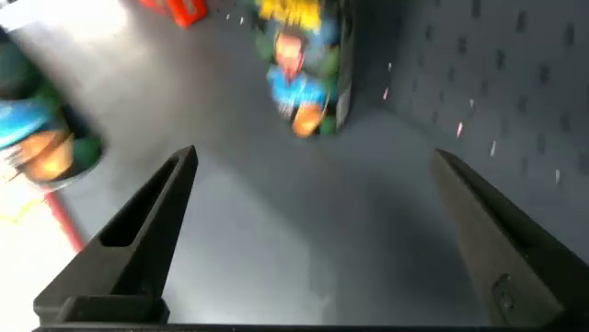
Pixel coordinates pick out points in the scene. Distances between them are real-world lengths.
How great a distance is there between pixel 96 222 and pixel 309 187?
0.698 feet

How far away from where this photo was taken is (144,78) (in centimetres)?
41.7

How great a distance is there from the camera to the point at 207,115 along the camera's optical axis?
365mm

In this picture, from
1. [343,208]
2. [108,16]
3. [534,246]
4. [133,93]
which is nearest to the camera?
[534,246]

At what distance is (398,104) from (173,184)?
10.70 inches

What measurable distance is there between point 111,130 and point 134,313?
368 mm

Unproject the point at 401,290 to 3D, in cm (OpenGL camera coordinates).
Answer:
(8.3, -9.4, -22.9)

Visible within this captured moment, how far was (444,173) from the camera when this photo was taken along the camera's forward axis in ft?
0.363

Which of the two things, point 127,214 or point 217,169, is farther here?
point 217,169

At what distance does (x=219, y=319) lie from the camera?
9.21 inches

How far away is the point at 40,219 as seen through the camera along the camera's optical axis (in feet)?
1.004

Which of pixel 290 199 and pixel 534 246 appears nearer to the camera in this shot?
pixel 534 246

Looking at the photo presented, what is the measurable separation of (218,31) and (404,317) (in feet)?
1.441

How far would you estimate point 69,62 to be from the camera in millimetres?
452

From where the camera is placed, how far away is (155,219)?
85 mm

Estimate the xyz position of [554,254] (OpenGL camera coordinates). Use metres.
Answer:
(0.065, -0.022, -0.074)

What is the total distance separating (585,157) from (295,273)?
23.4 centimetres

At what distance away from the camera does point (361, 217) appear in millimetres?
266

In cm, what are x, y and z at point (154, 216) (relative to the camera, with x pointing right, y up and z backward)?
(-3.9, -1.4, -8.5)

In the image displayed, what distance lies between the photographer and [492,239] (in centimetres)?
8.3

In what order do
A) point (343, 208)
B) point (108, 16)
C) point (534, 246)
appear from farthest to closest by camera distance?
point (108, 16) → point (343, 208) → point (534, 246)

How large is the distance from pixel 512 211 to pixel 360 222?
0.596ft

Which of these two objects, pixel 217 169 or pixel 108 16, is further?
pixel 108 16
